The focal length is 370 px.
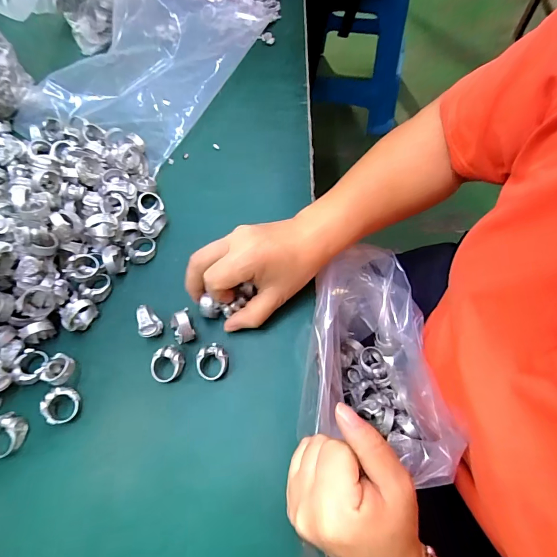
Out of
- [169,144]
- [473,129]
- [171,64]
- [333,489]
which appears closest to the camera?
[333,489]

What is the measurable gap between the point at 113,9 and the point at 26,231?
1.198ft

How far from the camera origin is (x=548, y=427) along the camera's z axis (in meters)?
0.202

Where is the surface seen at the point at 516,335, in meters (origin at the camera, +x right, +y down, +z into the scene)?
(0.141, 0.033, 0.226)

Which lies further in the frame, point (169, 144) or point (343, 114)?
point (343, 114)

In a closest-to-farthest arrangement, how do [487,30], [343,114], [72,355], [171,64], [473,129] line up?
[473,129]
[72,355]
[171,64]
[343,114]
[487,30]

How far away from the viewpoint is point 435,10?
4.622 feet

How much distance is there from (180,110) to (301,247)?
0.247 meters

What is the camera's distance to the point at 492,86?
0.846 ft

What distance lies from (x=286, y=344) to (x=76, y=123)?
14.25 inches

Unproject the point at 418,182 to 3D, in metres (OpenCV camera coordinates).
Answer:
(0.127, -0.088, 0.336)

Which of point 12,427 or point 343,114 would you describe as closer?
point 12,427

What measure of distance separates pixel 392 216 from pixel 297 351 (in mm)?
155

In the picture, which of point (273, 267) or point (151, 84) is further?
point (151, 84)

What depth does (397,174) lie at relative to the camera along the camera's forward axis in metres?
0.330

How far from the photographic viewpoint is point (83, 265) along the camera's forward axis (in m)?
0.350

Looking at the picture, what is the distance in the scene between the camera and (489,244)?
24.9 cm

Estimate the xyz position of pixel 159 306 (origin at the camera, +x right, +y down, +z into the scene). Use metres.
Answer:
(-0.114, 0.026, 0.350)

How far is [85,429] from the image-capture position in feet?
1.014

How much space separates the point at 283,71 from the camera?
17.95 inches

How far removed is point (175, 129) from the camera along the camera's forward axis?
1.359ft

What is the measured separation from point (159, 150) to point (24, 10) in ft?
0.806

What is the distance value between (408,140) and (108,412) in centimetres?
35.8
